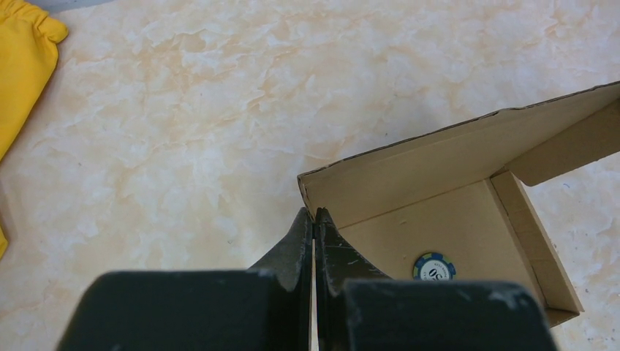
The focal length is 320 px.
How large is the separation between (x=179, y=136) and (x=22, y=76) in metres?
0.166

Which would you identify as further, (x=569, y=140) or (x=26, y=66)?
(x=26, y=66)

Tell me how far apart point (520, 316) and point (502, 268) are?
0.996ft

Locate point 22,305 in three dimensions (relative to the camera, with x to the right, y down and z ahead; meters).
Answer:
(-0.260, 0.115, 0.277)

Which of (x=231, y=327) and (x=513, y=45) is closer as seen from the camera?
(x=231, y=327)

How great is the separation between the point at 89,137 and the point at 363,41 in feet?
1.005

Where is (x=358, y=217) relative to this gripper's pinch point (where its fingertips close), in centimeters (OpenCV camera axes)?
(3.7, 1.7, 12.1)

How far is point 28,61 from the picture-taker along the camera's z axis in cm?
31.6

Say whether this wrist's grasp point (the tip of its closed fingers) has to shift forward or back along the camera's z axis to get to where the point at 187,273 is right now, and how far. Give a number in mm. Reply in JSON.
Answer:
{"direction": "back", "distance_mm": 116}

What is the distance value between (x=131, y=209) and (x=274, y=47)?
223 mm

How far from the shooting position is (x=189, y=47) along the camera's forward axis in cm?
34.6

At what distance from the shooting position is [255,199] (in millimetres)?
306

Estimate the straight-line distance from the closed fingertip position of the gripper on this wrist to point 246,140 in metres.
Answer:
0.193

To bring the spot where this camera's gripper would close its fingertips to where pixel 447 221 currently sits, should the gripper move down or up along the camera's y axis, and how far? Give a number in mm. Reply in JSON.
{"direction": "down", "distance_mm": 23}

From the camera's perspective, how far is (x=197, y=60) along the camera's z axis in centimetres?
34.2

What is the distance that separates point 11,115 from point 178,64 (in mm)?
164

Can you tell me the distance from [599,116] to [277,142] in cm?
24.5

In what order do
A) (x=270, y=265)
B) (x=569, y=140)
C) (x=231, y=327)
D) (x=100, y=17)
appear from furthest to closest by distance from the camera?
1. (x=100, y=17)
2. (x=569, y=140)
3. (x=270, y=265)
4. (x=231, y=327)

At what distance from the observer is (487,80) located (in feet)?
1.128

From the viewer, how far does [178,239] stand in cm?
29.5

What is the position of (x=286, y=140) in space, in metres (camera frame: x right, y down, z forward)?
(-0.029, -0.036, 0.322)

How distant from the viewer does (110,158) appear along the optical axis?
1.026ft

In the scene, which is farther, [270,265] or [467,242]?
[467,242]

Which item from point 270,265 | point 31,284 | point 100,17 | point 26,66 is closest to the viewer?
point 270,265

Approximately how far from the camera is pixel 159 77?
1.102 ft

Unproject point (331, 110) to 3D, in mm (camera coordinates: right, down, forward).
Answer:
(17, -68, 330)

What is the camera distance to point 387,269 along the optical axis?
11.25 inches
